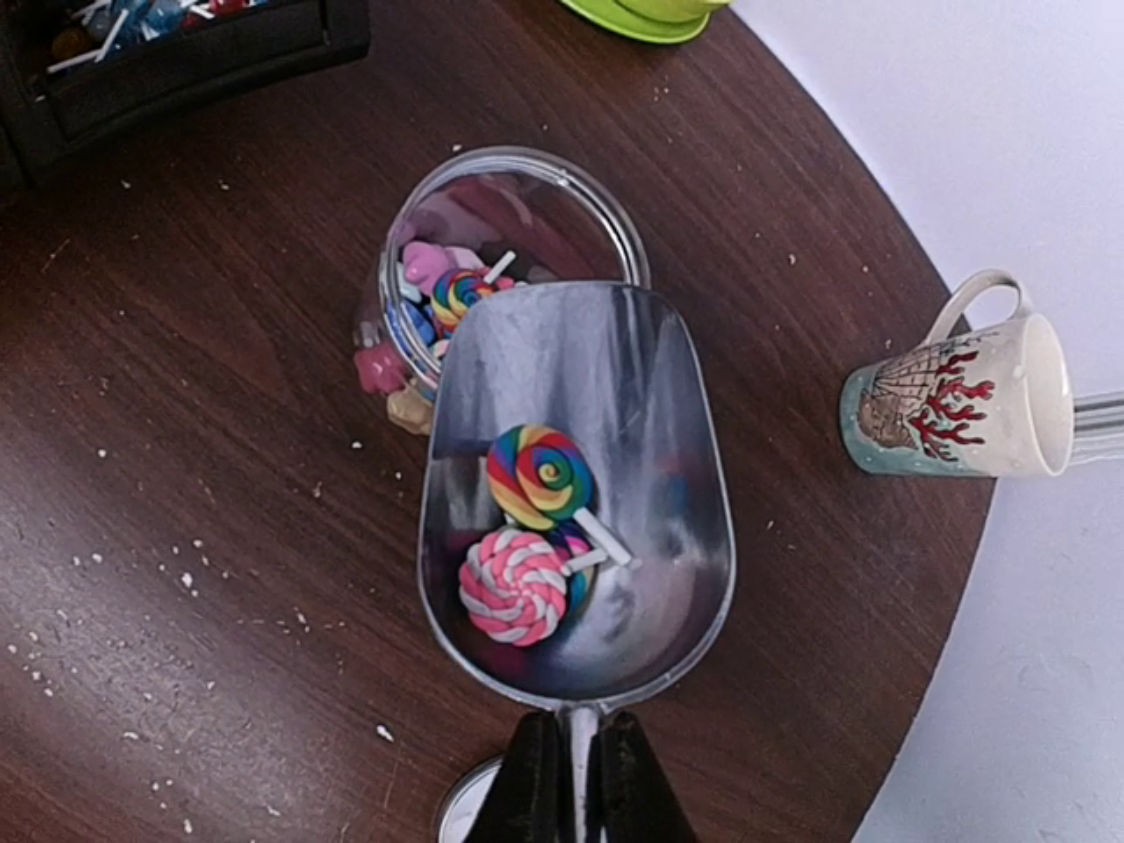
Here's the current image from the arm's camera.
How far should the jaws open to grab the pink-and-white swirl lollipop? -> 20 mm
I need to know which is nearer the camera, the patterned mug seen at (977, 403) or the silver metal scoop. -> The silver metal scoop
what depth is the pink-and-white swirl lollipop at -> 108 mm
